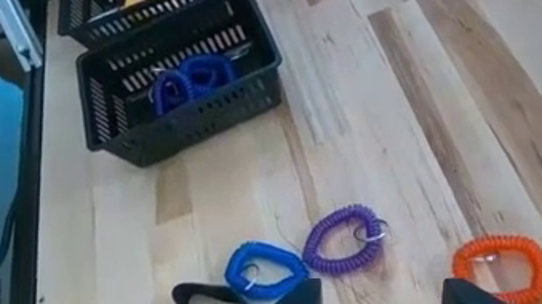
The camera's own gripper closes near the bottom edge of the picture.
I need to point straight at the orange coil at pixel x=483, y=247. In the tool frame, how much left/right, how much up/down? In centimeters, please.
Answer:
Right: 7.7 centimeters and down: 8.0 centimeters.
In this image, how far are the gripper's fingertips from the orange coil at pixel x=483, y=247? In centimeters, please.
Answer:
22.8 centimeters.
